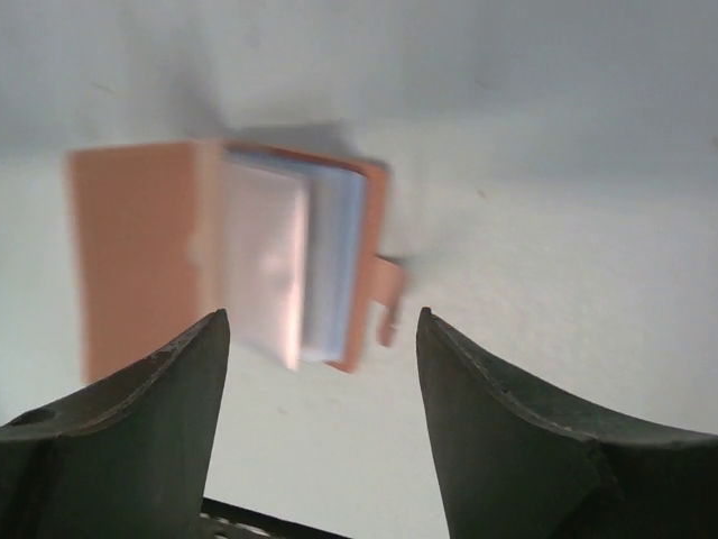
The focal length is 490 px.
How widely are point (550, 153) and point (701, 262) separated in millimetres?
66

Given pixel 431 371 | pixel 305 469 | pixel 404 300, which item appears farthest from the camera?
pixel 305 469

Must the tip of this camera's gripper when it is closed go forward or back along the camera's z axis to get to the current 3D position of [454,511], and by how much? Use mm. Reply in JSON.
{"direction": "back", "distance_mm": 45}

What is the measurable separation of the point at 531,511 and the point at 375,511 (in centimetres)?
24.2

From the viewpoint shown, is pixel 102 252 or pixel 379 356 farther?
pixel 379 356

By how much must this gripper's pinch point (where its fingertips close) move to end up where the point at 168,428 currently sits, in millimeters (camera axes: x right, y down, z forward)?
(-22, 12, -64)

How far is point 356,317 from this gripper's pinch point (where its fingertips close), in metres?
0.093

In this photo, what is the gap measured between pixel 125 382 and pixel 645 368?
196mm

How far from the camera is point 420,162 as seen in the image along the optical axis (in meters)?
0.204

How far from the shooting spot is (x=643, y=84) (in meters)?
0.169

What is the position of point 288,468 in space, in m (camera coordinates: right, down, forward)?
(-0.044, 0.123, 0.297)

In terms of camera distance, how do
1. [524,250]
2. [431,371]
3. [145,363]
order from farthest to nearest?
[524,250] > [431,371] > [145,363]

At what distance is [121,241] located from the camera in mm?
196

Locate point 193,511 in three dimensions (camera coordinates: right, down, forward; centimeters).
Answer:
(-3.6, 5.2, 10.2)

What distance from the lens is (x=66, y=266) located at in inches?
12.17

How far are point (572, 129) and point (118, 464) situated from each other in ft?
0.586

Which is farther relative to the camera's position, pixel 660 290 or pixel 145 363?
pixel 660 290

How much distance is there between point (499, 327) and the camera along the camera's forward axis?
217 millimetres

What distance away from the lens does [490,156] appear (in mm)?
194

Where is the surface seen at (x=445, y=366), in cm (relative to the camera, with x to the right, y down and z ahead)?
(1.9, 2.1, 10.9)

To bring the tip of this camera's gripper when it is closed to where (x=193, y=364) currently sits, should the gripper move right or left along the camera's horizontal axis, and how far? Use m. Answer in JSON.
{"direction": "left", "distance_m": 0.024}

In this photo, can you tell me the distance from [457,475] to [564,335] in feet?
0.415

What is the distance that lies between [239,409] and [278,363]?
0.051 m

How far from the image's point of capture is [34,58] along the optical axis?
25.9 cm

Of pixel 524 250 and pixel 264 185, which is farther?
pixel 264 185

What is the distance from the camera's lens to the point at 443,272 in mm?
217

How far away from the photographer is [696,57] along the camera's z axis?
162 mm
